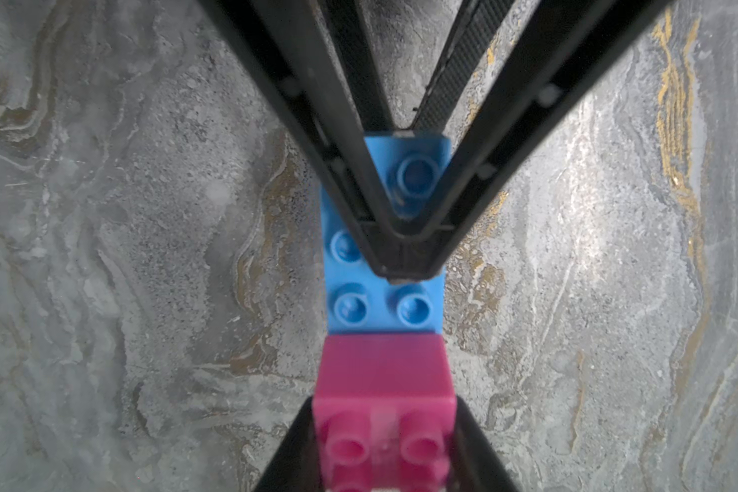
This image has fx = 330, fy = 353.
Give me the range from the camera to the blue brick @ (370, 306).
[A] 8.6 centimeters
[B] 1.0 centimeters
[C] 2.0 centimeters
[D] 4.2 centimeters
[A]
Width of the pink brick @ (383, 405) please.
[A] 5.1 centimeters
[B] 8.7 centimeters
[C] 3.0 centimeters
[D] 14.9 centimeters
[C]
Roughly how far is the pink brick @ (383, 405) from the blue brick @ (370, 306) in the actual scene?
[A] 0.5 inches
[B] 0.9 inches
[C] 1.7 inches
[B]
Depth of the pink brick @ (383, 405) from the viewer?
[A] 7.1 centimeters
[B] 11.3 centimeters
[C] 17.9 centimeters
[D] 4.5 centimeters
[A]
